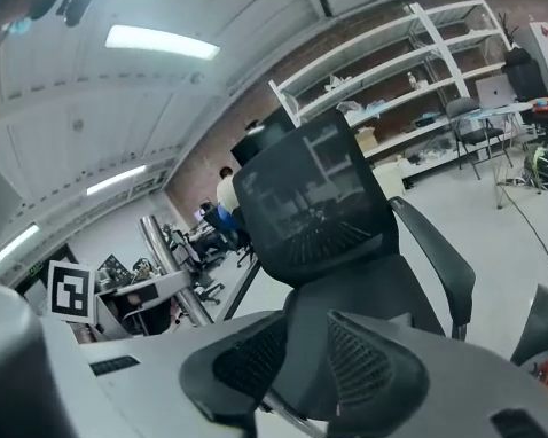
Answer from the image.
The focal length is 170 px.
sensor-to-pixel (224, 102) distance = 310 centimeters
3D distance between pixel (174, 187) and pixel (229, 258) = 292 centimeters
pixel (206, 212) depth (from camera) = 246 centimeters
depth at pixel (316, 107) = 208 centimeters
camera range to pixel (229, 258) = 372 centimeters
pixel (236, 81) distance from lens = 282 centimeters
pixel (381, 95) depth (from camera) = 199 centimeters
